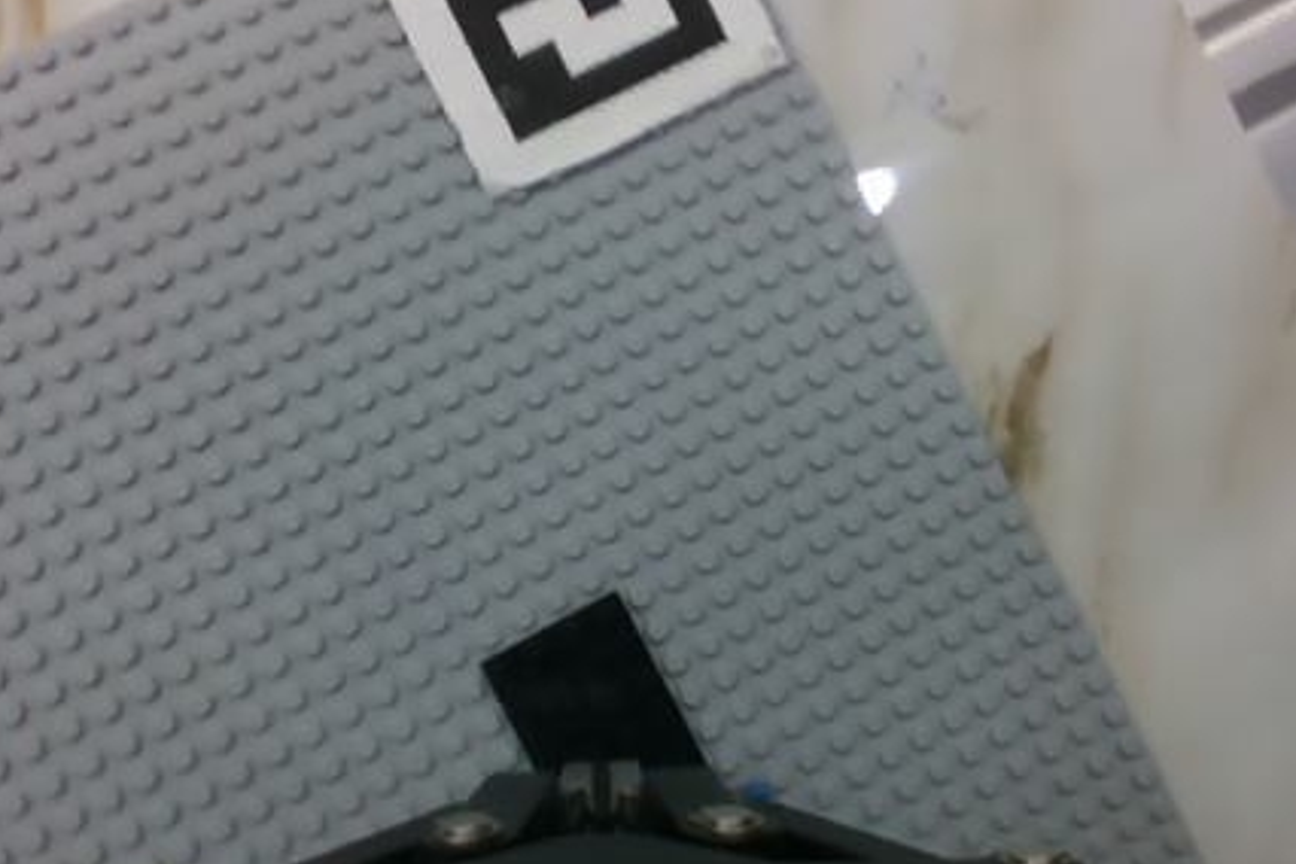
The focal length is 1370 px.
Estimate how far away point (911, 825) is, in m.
0.297
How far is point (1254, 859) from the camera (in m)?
0.309
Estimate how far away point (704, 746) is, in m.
0.291
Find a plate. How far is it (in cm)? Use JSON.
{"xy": [98, 424], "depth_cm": 27.3}
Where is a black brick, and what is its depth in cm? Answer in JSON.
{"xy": [588, 695], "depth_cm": 28.4}
